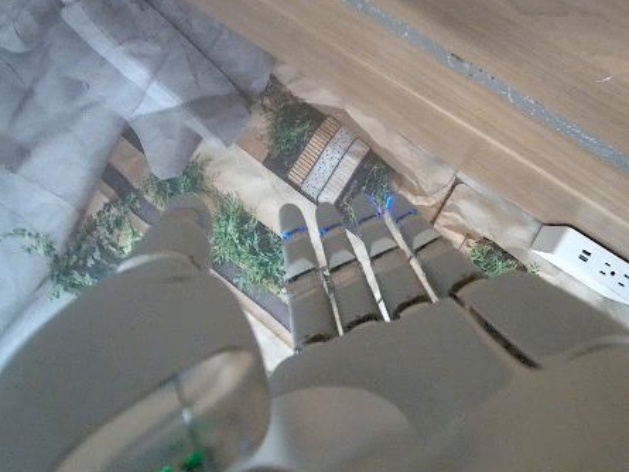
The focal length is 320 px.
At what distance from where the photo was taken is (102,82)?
0.616 meters

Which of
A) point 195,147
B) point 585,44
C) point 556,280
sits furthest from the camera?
point 195,147

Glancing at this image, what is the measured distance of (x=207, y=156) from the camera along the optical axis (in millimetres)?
554

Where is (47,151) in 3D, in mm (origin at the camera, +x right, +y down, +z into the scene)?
(-473, -138, 646)

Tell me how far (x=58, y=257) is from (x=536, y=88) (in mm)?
764

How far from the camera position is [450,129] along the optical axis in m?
0.373

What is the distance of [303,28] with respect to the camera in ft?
1.237

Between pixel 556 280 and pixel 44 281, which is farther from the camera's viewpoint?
pixel 44 281

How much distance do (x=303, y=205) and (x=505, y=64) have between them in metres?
0.354

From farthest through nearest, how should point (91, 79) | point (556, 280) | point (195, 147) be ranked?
point (91, 79), point (195, 147), point (556, 280)

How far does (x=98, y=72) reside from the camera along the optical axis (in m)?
0.612

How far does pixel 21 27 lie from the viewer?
63.5cm

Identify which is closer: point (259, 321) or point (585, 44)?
point (585, 44)

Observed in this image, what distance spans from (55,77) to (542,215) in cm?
83.9

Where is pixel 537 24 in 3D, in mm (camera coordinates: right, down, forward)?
(128, -111, 168)

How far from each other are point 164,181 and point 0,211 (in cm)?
33.9

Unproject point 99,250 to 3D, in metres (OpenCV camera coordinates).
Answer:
(-0.362, 0.025, 0.598)

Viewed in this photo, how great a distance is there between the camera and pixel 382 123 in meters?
0.516

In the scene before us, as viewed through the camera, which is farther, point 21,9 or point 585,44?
point 21,9

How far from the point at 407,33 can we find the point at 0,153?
29.37 inches

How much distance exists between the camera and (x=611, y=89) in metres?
0.172

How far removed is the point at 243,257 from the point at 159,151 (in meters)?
0.227

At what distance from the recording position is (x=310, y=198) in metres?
0.524
